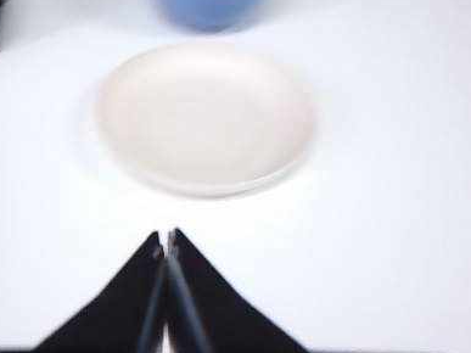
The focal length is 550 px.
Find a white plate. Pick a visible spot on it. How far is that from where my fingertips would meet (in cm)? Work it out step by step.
Where the fingertips would meet: at (166, 245), depth ≈ 13.4 cm
White plate: at (207, 117), depth ≈ 52.3 cm
Forward = object depth − fingertip depth = 52.3 − 13.4 = 38.9 cm
Right of the fingertips ≈ 3.9 cm
Down from the fingertips ≈ -4.7 cm
Straight-line distance = √(forward² + right² + down²) = √(38.9² + 3.9² + (-4.7)²) = 39.4 cm
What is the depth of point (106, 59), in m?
0.595
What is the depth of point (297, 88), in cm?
52.2
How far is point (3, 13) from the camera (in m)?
0.658
